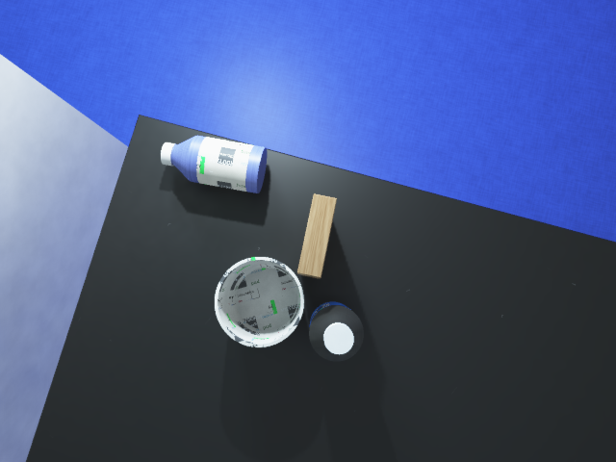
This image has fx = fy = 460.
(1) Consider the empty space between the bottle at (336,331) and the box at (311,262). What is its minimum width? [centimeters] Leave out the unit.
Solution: 3.3
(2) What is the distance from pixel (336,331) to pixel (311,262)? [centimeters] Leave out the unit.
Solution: 7.7
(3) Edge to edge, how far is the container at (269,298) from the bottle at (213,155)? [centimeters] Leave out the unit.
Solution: 9.2
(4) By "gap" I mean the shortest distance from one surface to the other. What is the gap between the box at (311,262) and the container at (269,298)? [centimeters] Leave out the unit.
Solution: 0.4
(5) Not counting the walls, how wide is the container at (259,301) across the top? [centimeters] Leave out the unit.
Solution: 9.8
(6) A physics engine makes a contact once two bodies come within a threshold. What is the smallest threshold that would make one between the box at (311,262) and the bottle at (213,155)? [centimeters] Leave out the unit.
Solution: 7.9
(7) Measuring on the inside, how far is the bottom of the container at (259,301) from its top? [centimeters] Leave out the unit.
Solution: 9.0
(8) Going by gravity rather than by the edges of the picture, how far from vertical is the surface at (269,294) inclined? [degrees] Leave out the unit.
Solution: 90
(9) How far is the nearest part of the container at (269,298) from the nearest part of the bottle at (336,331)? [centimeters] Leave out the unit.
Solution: 1.2
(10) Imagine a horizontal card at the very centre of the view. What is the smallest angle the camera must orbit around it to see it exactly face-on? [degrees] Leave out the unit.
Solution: 6
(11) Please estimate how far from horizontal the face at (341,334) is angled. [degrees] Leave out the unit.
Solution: 0
